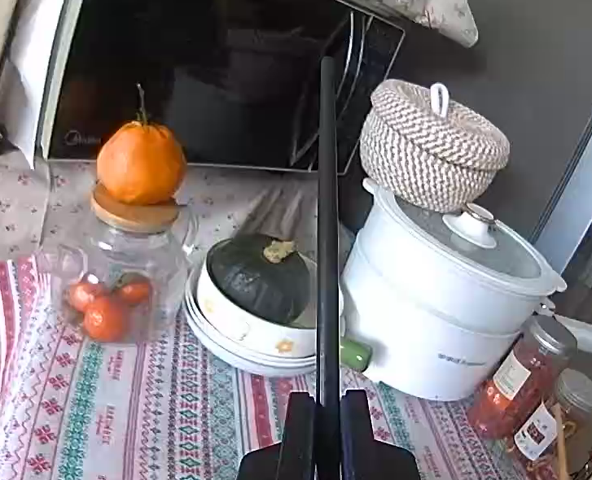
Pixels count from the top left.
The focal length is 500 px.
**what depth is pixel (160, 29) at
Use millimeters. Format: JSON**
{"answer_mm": 470}

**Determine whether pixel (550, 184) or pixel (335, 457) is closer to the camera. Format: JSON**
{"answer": "pixel (335, 457)"}

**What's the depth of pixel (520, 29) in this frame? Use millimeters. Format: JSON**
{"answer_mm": 730}

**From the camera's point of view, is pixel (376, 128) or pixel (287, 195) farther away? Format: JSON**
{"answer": "pixel (287, 195)"}

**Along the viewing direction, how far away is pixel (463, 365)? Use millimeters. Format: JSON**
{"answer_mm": 508}

